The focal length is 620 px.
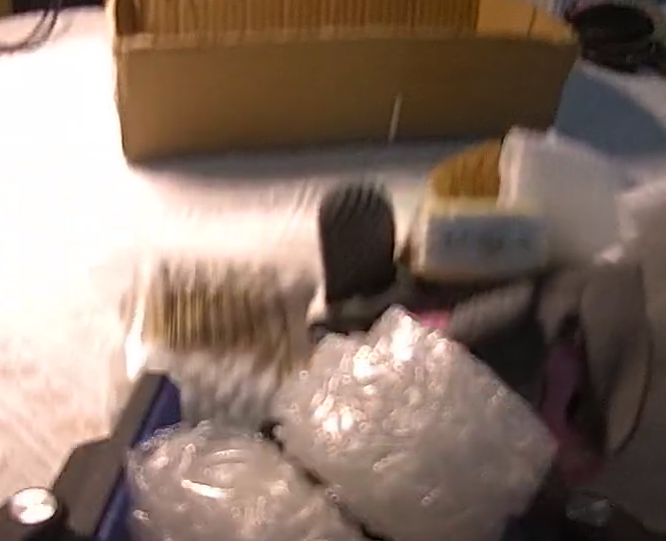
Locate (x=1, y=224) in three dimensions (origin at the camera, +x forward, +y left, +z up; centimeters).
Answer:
(25.3, 15.2, 2.0)

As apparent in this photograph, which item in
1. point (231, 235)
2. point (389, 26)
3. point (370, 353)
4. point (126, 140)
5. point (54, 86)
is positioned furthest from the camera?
point (389, 26)

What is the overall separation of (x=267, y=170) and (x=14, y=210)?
0.419ft

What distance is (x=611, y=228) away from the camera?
20.1 cm

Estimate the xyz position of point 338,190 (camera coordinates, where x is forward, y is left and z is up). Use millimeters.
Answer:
(206, -2, 27)

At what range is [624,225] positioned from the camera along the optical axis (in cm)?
19.0

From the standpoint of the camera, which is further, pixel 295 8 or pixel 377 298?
pixel 295 8

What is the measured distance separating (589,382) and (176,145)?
227 millimetres

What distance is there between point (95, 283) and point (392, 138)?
182mm

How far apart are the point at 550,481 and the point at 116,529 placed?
0.07m

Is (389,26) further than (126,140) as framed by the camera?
Yes

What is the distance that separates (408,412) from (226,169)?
23.7cm

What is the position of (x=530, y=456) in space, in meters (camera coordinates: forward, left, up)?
(0.086, -0.030, -0.028)

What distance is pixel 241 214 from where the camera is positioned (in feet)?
0.90

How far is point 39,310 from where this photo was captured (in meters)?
0.22

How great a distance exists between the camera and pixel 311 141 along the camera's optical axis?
32.4cm

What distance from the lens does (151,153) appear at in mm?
302

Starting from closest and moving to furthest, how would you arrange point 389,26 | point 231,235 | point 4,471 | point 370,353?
point 370,353, point 4,471, point 231,235, point 389,26

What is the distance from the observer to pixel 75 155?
30.5 cm

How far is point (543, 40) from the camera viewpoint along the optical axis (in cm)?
30.9

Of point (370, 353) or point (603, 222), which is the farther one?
point (603, 222)

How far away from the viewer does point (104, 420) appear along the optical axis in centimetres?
18.3

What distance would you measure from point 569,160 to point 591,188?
0.01 metres
